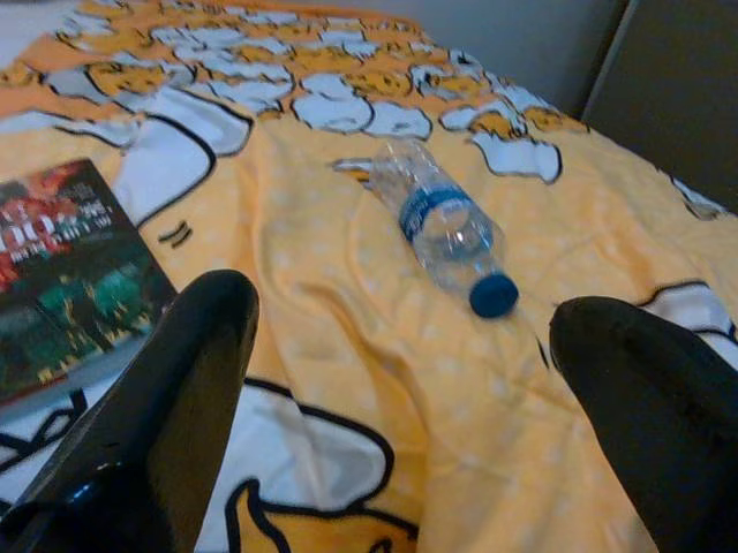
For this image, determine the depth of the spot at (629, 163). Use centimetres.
~58.2 cm.
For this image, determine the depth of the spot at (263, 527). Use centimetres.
~22.5 cm.
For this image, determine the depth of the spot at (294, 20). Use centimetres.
~102.6 cm.
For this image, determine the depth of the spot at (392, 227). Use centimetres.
~35.6 cm.
